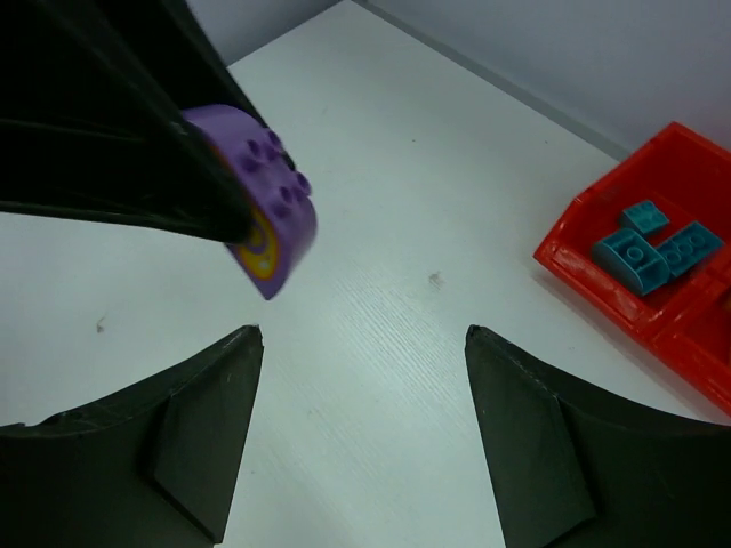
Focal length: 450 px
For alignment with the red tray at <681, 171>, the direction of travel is right.
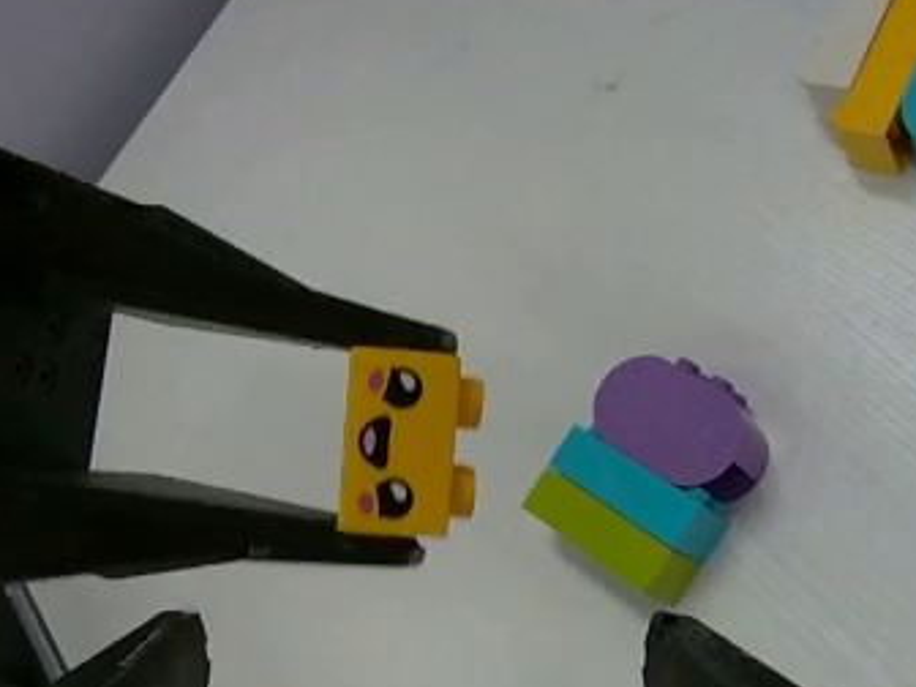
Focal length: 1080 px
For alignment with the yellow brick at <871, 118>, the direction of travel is right.
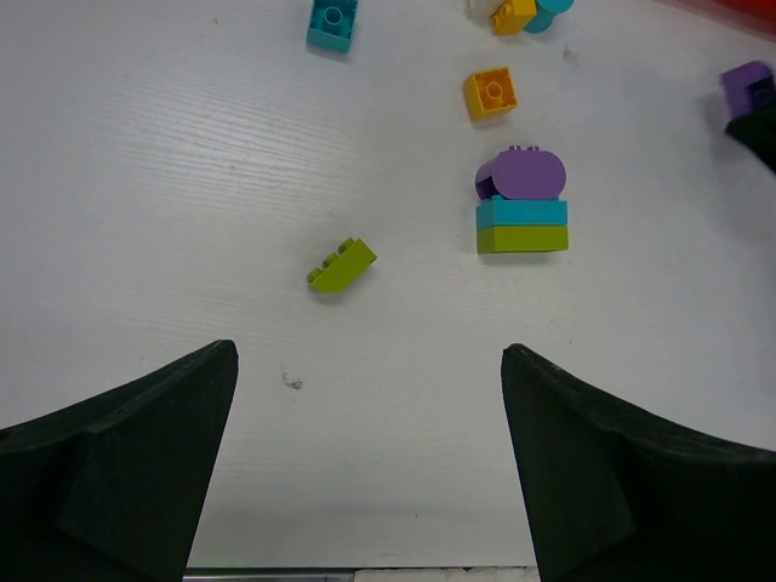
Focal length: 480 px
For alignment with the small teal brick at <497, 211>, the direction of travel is right.
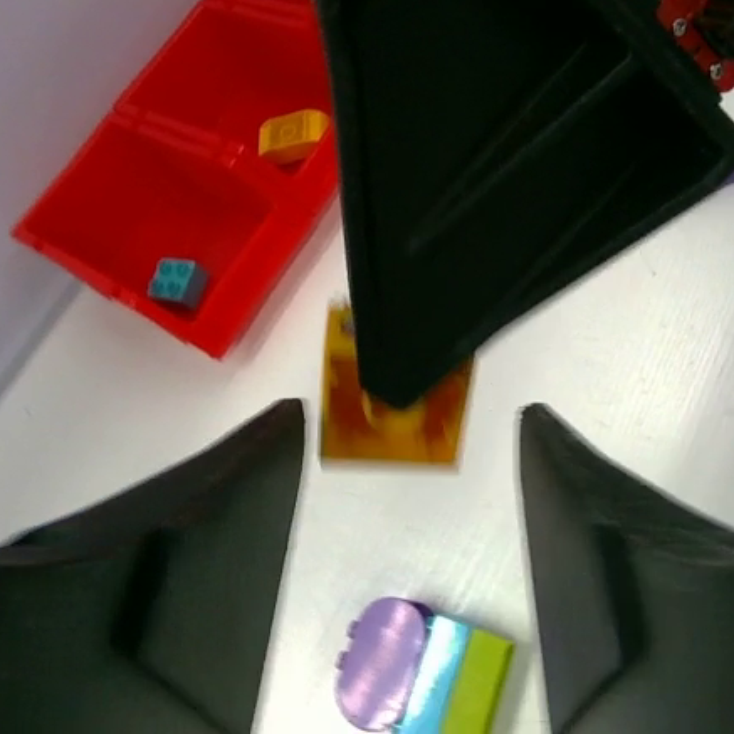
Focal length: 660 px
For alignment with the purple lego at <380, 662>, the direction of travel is left.
